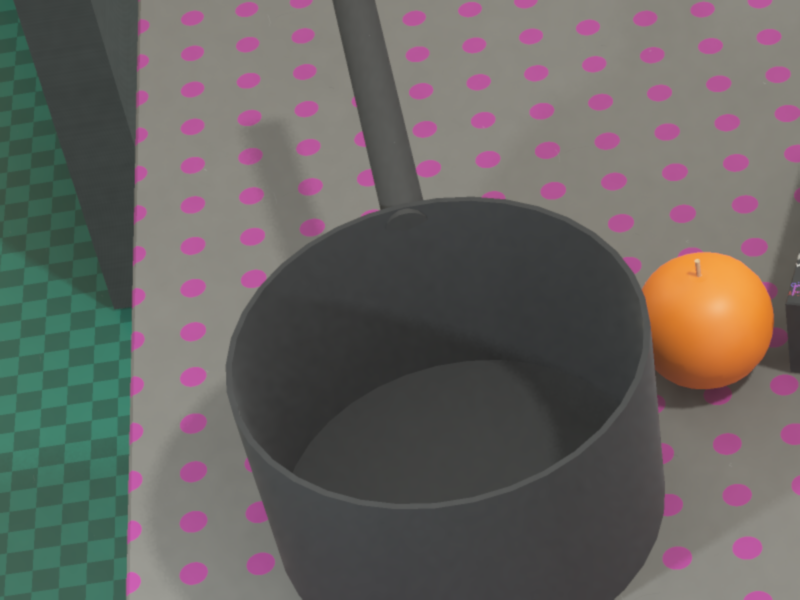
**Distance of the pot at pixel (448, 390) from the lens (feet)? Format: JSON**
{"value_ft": 4.6}

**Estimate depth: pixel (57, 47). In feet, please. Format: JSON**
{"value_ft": 7.9}

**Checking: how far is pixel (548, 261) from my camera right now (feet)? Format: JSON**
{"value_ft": 4.4}

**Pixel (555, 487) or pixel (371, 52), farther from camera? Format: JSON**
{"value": "pixel (371, 52)"}

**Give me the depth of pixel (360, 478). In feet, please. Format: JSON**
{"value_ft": 4.5}

